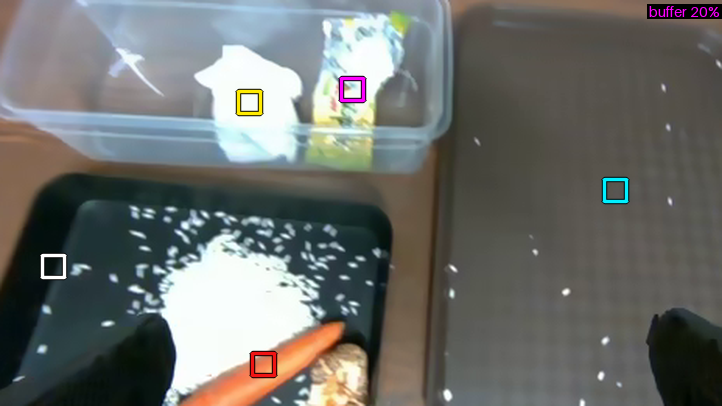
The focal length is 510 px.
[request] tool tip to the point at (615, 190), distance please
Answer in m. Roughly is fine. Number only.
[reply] 0.39
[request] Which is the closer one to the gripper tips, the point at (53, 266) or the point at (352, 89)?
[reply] point at (352, 89)
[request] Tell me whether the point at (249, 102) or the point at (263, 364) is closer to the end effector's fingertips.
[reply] point at (263, 364)
